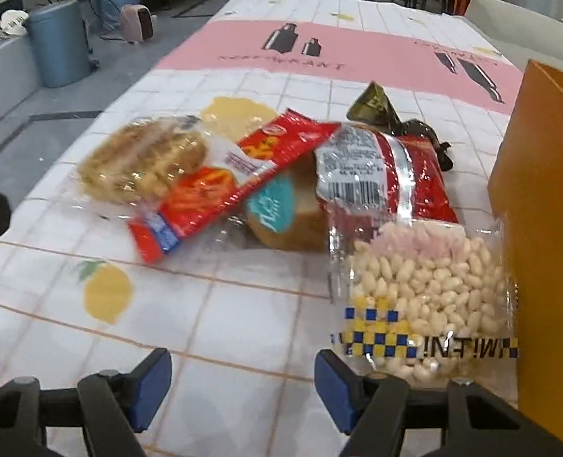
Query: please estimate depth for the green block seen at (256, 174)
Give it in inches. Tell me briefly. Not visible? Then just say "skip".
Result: skip
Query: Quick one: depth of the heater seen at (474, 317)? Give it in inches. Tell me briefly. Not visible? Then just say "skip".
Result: skip
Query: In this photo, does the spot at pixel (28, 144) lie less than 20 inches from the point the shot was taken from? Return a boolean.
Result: False
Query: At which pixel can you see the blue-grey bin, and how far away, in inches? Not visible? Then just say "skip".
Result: (58, 43), 54.3 inches
